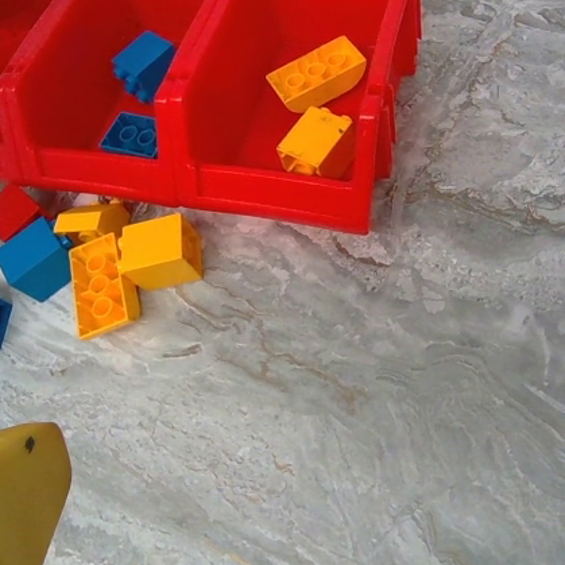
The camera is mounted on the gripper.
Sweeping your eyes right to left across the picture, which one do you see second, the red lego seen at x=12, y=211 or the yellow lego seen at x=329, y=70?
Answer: The red lego
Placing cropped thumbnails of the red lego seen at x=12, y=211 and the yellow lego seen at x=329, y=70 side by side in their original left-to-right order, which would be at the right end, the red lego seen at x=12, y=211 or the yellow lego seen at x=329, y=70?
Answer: The yellow lego
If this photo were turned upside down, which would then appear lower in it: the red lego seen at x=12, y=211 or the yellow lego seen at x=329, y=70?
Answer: The yellow lego
